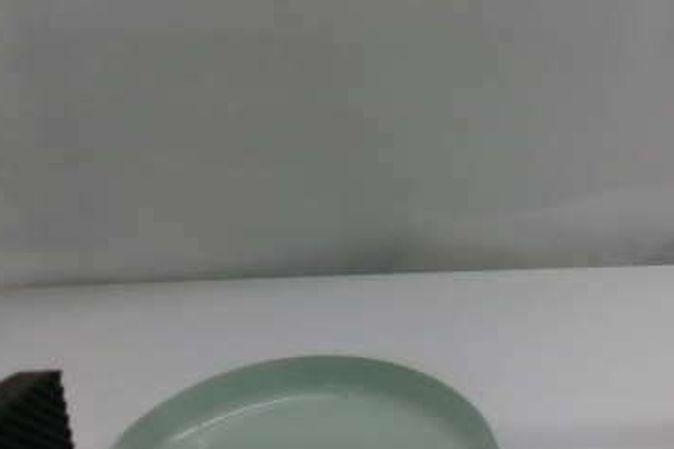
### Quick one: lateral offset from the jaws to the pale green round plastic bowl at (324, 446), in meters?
left by 0.042m

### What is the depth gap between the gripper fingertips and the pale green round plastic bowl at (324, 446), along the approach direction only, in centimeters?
25.7cm

